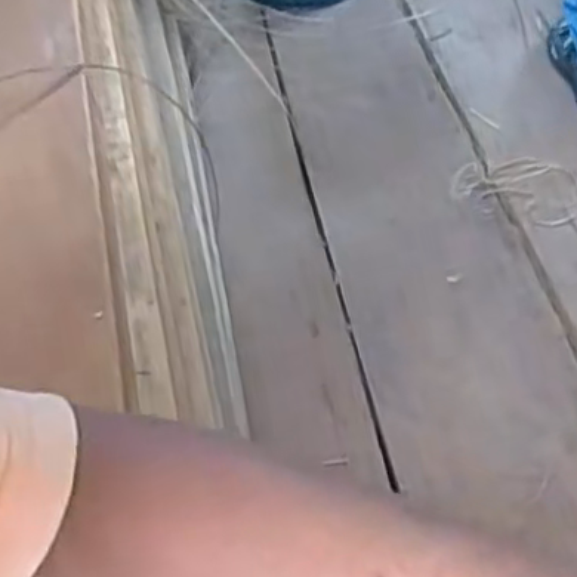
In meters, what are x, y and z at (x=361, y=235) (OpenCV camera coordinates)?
(0.107, -0.076, 1.230)

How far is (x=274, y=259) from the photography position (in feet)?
4.145

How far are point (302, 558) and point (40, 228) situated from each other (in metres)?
0.652

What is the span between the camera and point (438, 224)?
1210 millimetres

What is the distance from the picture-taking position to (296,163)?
4.484 ft

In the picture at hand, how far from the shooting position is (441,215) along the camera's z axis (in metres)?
1.218

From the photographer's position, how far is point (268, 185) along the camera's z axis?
4.504 ft

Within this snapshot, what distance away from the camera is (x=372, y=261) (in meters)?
1.198

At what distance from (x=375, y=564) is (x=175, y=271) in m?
0.762

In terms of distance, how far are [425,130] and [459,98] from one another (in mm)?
124

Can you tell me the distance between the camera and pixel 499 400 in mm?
1072

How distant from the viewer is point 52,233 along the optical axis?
0.842 m

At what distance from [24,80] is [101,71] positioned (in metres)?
0.083

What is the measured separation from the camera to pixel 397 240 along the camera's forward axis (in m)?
1.207

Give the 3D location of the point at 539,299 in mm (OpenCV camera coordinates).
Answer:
(323, 14, 1078)

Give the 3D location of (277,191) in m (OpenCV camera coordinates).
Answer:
(-0.012, -0.151, 1.355)
